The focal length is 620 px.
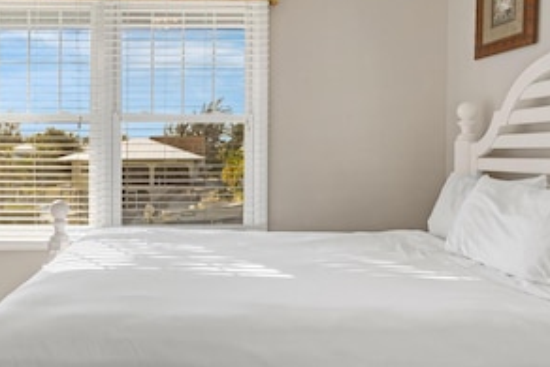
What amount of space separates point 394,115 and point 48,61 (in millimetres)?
2022

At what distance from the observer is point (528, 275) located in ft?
6.47

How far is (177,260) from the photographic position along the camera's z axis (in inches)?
83.6

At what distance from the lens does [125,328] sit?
4.46ft

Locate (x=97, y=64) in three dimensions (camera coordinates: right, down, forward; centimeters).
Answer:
(-103, -68, 345)

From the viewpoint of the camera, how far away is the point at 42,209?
3.45 meters

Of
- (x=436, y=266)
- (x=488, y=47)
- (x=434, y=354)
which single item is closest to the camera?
(x=434, y=354)

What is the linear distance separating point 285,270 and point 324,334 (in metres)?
0.64

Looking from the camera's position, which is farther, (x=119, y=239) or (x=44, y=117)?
(x=44, y=117)

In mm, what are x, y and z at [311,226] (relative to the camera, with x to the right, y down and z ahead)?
(199, 249, 3673)

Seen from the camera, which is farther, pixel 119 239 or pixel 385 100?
pixel 385 100

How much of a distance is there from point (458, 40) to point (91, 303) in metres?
2.80

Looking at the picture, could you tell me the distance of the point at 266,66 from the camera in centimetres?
355

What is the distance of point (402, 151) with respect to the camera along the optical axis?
12.2 ft

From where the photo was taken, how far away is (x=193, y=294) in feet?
5.34

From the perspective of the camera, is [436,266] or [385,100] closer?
[436,266]

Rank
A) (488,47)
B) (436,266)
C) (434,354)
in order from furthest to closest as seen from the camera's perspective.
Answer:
1. (488,47)
2. (436,266)
3. (434,354)

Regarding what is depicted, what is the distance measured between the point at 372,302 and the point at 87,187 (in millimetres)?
2328

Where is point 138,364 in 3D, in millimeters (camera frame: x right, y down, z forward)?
(-294, 385, 1306)

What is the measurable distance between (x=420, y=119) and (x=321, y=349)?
2548 millimetres

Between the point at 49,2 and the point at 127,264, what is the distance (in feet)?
6.65

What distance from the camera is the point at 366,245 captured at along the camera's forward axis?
2.68 m

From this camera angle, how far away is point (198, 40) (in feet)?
11.6
